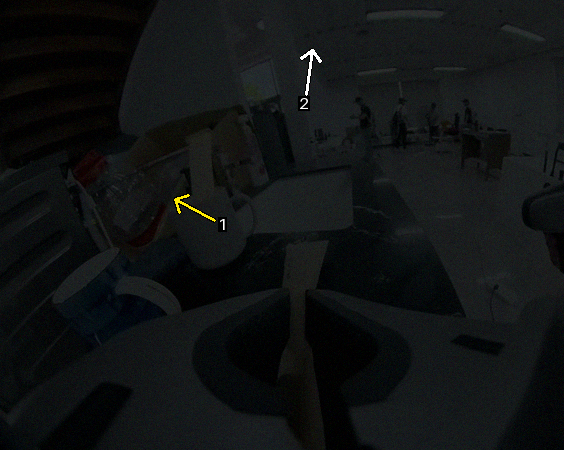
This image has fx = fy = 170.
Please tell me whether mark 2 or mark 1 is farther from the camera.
mark 2
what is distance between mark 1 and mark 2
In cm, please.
441.6
